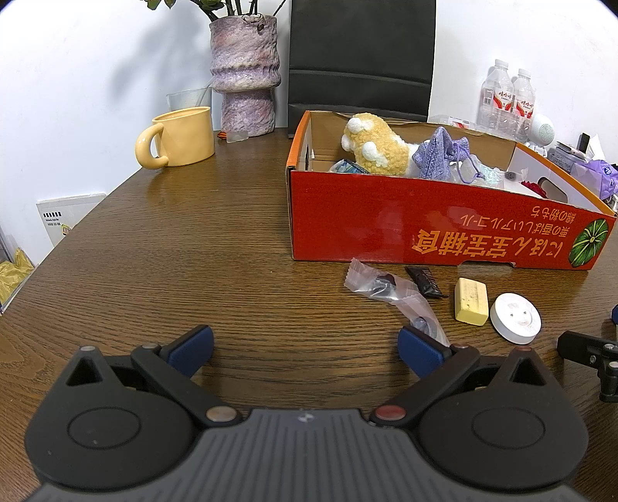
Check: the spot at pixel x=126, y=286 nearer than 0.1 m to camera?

nope

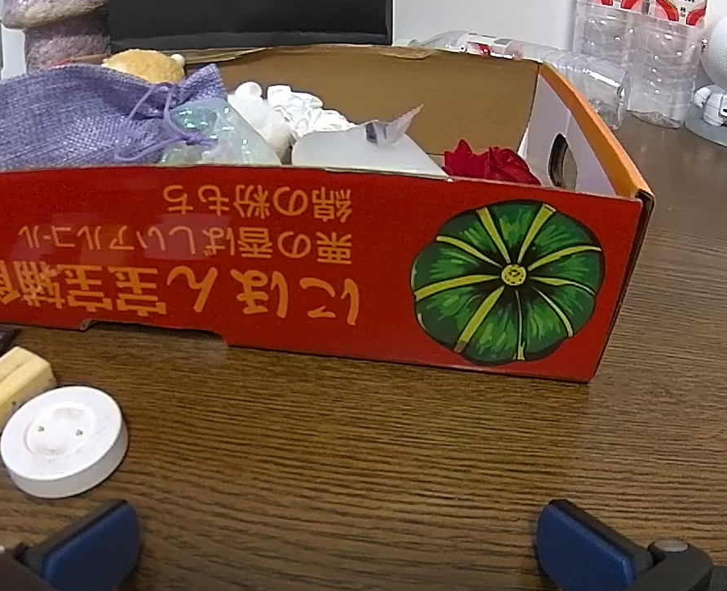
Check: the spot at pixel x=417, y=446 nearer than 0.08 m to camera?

nope

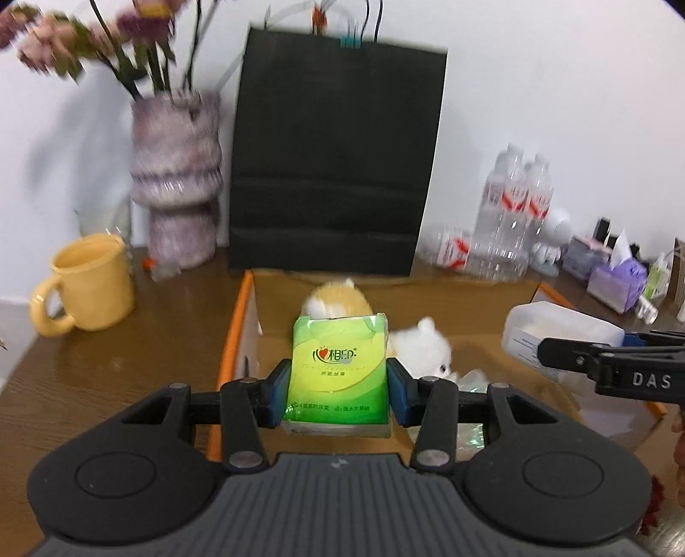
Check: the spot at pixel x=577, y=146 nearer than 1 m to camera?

yep

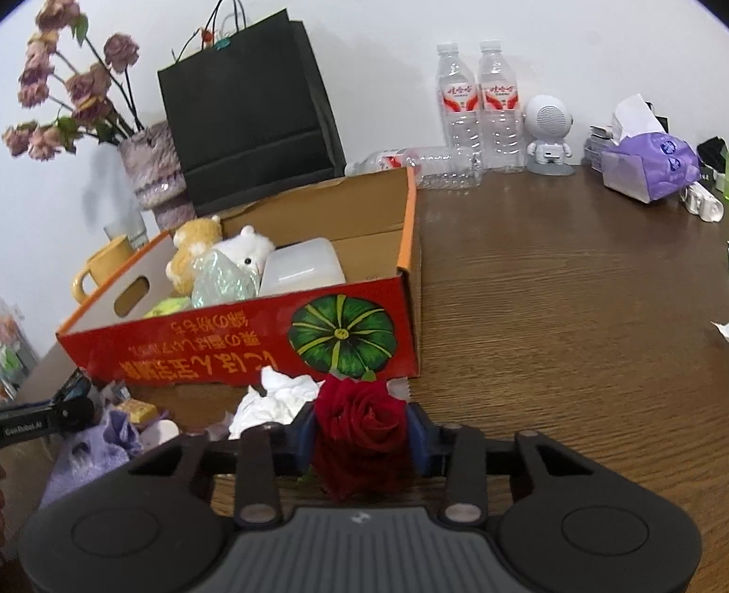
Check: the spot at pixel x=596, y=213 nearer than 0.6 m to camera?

yep

